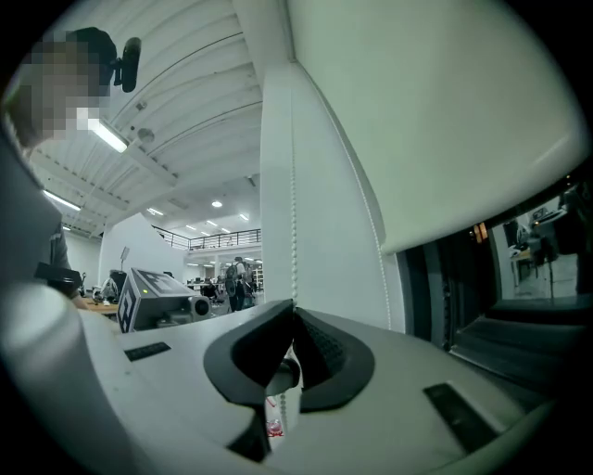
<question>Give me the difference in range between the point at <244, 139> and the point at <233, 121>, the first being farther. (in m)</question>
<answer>0.23 m.</answer>
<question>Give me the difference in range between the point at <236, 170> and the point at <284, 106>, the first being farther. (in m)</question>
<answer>1.22 m.</answer>
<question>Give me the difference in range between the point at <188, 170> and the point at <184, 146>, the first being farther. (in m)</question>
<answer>0.37 m.</answer>
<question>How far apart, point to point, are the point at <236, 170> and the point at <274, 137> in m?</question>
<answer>1.54 m.</answer>
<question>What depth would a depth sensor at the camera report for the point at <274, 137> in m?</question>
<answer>0.32 m.</answer>
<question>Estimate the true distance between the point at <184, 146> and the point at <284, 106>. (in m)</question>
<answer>1.63 m.</answer>
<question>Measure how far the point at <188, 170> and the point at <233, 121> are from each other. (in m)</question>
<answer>1.02 m.</answer>
